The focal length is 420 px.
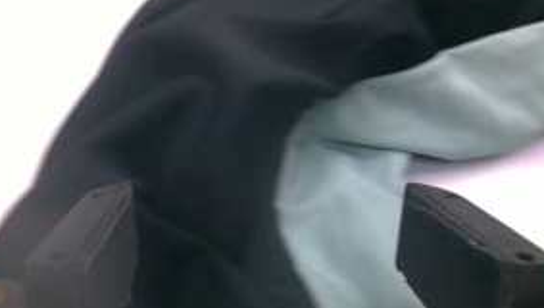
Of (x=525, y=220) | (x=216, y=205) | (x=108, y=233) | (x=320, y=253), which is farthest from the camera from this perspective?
(x=525, y=220)

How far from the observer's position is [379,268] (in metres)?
0.137

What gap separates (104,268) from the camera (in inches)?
2.72

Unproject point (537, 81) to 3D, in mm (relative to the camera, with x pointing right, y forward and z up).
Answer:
(126, 215, 34)

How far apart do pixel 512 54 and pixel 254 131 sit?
0.146m

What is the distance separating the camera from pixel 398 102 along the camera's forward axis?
0.606 ft

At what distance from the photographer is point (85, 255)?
0.065 meters

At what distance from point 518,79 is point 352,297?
14.7 cm

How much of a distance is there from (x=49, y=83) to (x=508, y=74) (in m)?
0.217

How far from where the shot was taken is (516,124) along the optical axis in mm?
211

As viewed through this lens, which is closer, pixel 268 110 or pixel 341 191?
pixel 268 110

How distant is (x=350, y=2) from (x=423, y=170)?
8.2cm

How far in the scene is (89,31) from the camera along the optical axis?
22.4 centimetres

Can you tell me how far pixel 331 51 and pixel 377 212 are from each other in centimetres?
6.4

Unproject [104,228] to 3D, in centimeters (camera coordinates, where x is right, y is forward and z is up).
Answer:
(-3.0, 7.1, -1.3)

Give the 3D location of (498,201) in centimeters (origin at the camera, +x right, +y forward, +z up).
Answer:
(10.1, 19.6, -2.2)

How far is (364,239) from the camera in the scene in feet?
0.480

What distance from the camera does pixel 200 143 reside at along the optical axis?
11.7cm

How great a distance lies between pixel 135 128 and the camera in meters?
0.116

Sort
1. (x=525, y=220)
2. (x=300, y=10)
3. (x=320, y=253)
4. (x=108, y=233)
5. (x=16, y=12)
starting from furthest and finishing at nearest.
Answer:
(x=16, y=12) → (x=525, y=220) → (x=300, y=10) → (x=320, y=253) → (x=108, y=233)

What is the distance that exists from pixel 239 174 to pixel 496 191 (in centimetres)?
13.7

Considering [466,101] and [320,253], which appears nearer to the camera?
[320,253]

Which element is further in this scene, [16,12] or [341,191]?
[16,12]
